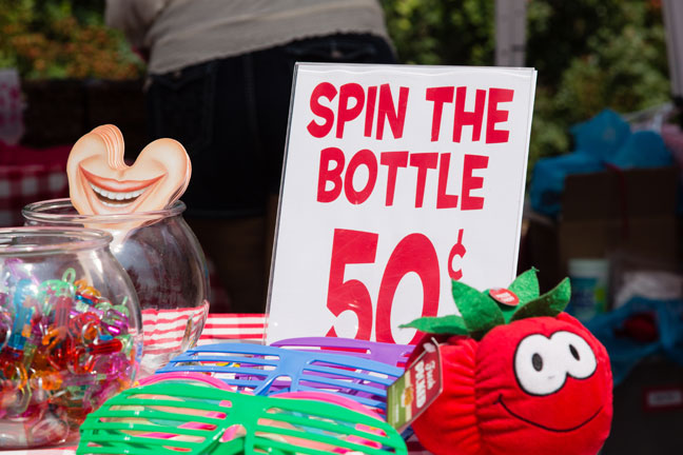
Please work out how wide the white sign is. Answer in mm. 250
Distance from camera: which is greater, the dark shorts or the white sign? dark shorts
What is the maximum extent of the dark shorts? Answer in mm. 397
